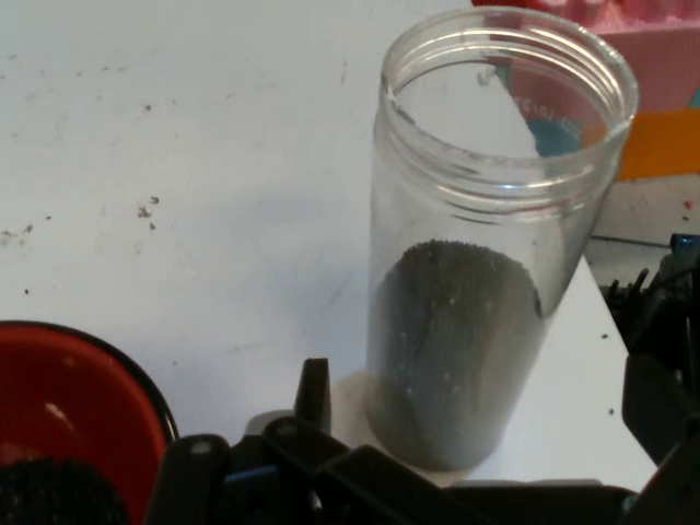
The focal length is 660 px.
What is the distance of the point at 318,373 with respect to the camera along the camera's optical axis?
16.6cm

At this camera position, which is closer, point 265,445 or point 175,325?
point 265,445

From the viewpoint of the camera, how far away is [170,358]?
321mm

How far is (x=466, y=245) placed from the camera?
166 millimetres

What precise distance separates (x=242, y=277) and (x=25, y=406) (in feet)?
0.388

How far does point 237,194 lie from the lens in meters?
0.388

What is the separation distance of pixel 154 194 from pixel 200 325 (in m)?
0.099

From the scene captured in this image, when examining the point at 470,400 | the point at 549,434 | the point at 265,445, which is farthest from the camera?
the point at 549,434

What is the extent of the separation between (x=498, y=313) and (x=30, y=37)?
44.4 cm

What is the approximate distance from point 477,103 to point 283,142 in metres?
0.246

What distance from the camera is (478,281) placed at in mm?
177

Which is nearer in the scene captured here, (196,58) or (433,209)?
(433,209)

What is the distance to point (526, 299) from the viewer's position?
0.185m

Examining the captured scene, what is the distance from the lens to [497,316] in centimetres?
19.0

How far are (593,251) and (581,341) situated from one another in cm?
82.4

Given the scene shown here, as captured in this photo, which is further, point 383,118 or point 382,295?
point 382,295

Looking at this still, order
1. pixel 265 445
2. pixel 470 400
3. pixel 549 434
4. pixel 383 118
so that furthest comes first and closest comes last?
pixel 549 434 → pixel 470 400 → pixel 383 118 → pixel 265 445

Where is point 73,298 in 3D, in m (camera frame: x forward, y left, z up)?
(0.343, 0.142, -0.019)

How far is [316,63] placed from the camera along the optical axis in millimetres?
466

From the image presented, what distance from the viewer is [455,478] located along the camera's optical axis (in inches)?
11.20

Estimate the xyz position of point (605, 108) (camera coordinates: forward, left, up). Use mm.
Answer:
(164, -63, 38)

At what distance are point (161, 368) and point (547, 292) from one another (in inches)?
7.87

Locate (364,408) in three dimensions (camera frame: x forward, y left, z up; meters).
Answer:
(0.303, -0.007, -0.067)
